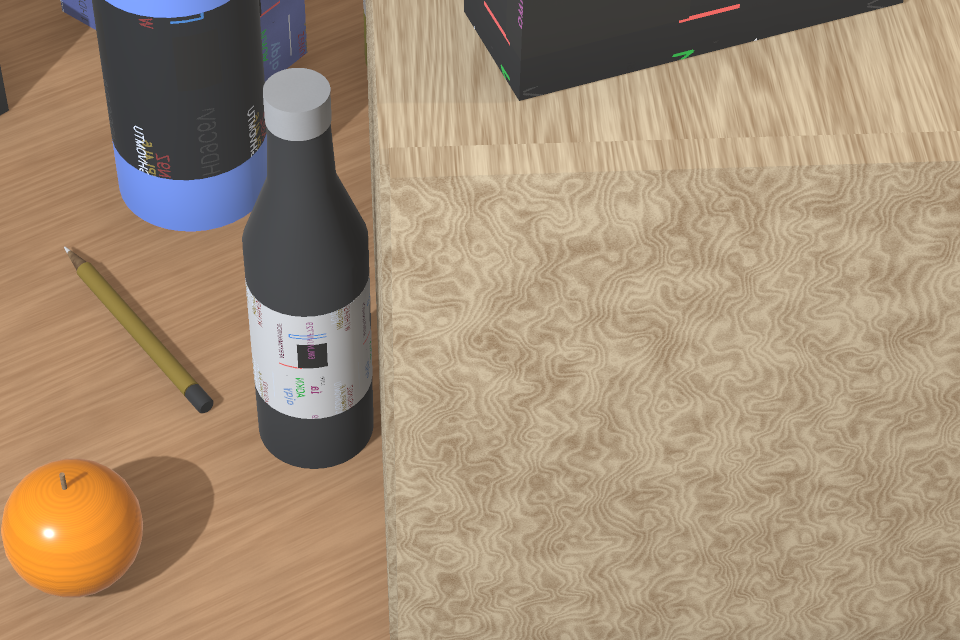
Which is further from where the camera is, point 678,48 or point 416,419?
point 416,419

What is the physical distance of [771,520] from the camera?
95.2cm

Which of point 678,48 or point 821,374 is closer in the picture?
point 678,48

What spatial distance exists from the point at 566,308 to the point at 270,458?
1.034 feet

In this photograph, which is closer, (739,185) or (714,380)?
(739,185)

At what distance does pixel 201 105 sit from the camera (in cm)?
115.7

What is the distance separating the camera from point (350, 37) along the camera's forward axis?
4.400 feet

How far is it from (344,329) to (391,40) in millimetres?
234

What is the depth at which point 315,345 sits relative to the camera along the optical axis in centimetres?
104.0

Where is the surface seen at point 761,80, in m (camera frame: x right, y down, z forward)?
(0.108, -0.091, 0.825)

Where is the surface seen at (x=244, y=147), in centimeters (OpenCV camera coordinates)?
(-13.1, -9.6, 119.8)

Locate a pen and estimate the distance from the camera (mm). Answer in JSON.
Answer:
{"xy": [142, 334], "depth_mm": 1157}

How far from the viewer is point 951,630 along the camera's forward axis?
3.361ft

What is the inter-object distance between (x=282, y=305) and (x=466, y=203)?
244 mm

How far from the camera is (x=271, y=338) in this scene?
41.07 inches

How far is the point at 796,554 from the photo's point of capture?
0.971m

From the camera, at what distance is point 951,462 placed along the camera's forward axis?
0.929 m

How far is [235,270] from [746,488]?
15.05 inches
